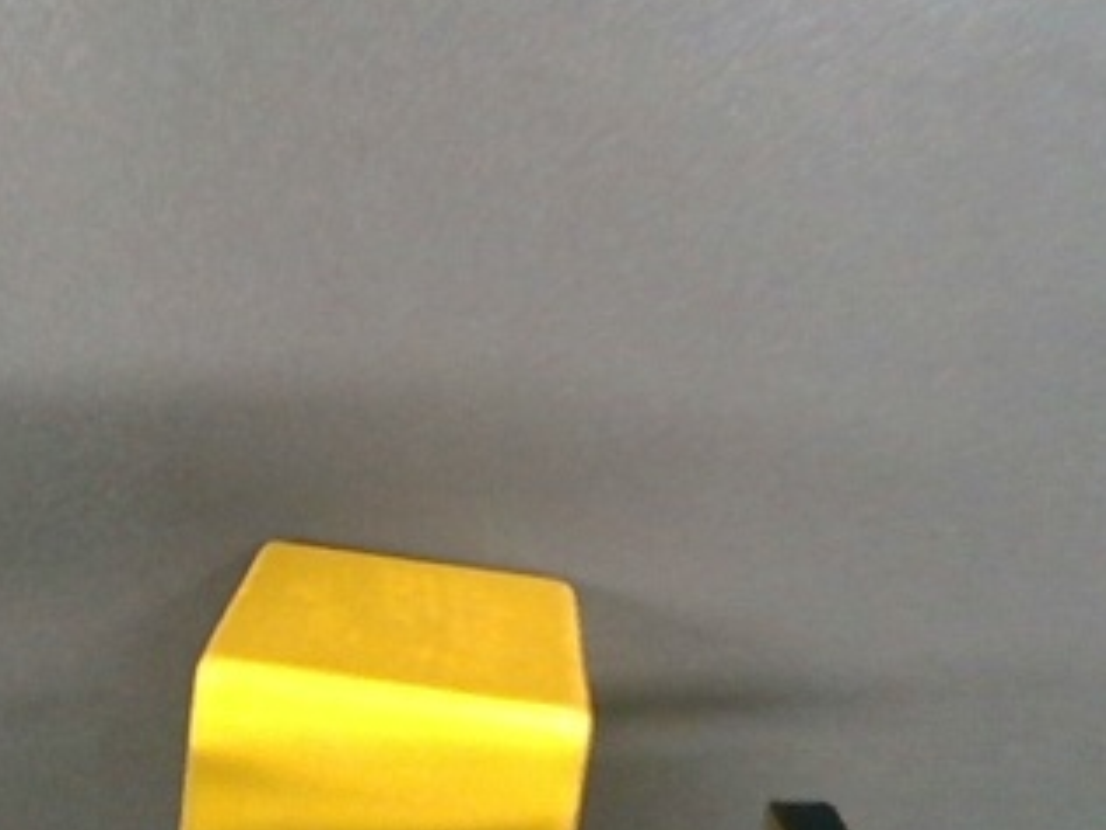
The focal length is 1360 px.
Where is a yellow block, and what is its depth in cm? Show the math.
Position in the image: (393, 709)
Edges: (187, 770), (575, 822)
Apparent size = √((575 − 187)² + (822 − 770)²) = 391 px
Real size ≈ 4.8 cm
Depth = focal length × real size ÷ apparent size = 1360 × 4.8 ÷ 391 = 16.7 cm
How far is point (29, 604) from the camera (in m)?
0.22
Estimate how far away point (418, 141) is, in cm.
20.2
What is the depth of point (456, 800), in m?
0.17
